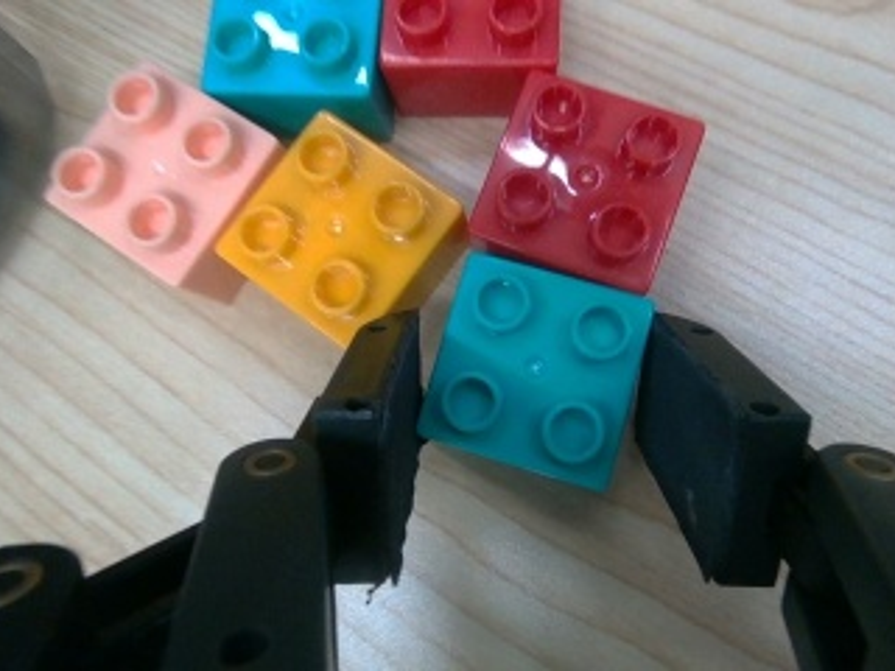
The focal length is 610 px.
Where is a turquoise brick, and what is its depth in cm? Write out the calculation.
Pixel: (527, 398)
Opposite edges: (511, 463), (564, 277)
Apparent size = √((564 − 511)² + (463 − 277)²) = 193 px
Physical size ≈ 3.1 cm
Distance = focal length × physical size / apparent size = 610 × 3.1 / 193 = 9.8 cm
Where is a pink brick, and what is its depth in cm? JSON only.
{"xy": [160, 171], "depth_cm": 10.7}
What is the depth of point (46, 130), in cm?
13.1
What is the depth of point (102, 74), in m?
0.132
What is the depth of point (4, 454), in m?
0.122
